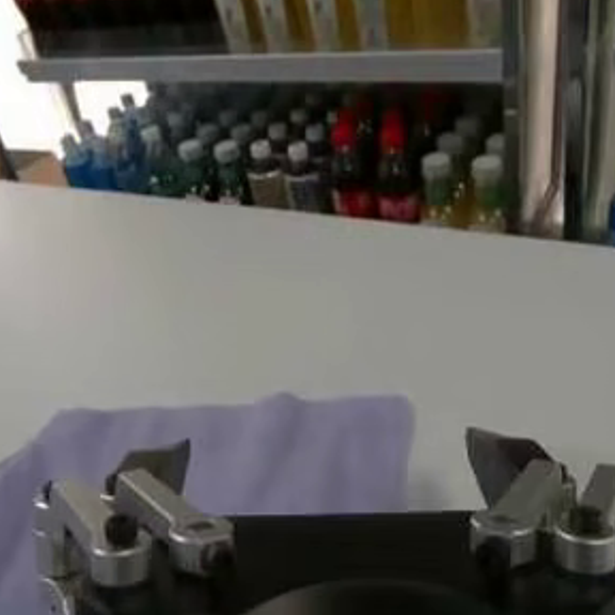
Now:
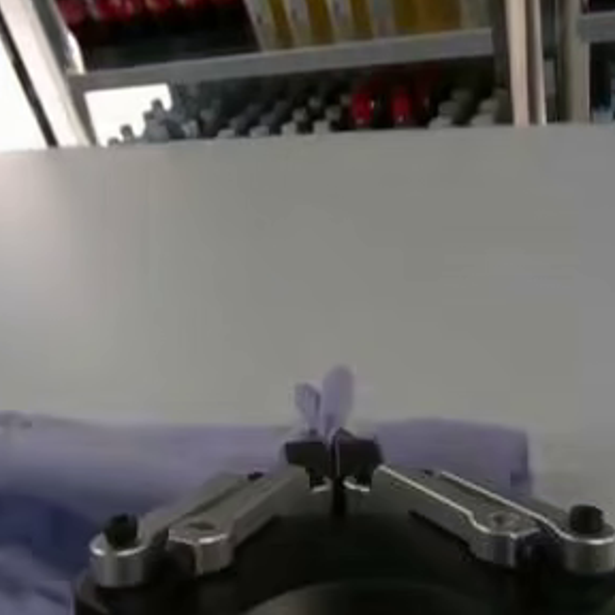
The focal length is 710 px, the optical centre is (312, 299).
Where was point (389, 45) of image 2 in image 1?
[382, 60]
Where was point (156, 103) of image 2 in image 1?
[127, 99]
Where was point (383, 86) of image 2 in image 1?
[374, 108]
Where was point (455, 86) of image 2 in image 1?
[461, 113]
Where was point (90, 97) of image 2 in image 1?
[77, 79]
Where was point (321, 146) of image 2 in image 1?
[206, 224]
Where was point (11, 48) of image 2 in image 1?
out of view
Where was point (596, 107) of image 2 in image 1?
out of view
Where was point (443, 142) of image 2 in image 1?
[375, 247]
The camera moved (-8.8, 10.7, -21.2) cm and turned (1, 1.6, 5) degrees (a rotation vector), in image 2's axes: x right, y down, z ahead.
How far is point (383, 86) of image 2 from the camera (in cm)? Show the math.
Same point in image 1: (374, 108)
Lens distortion: small
With the camera's turn undone = (374, 108) rotated by (-1, -1.6, -5) degrees = (338, 118)
Shift in x = 338 - 383 = -45 px
Pixels from centre = 338 - 312 = 26 px
Depth = (focal length · move right - pixels from centre · move ahead) / shift = (710 · (-8.8) - 26 · (-21.2)) / (-45) = (-6248 - (-551.2)) / (-45) = -5696.8 / (-45) = 126.6 cm
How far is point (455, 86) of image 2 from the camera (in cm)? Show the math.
Same point in image 1: (461, 113)
Lens distortion: small
With the camera's turn undone = (461, 113) rotated by (-1, -1.6, -5) degrees = (424, 116)
Shift in x = 424 - 455 = -31 px
Pixels from centre = 424 - 312 = 112 px
Depth = (focal length · move right - pixels from centre · move ahead) / shift = (710 · (-8.8) - 112 · (-21.2)) / (-31) = (-6248 - (-2374.4)) / (-31) = -3873.6 / (-31) = 125.0 cm
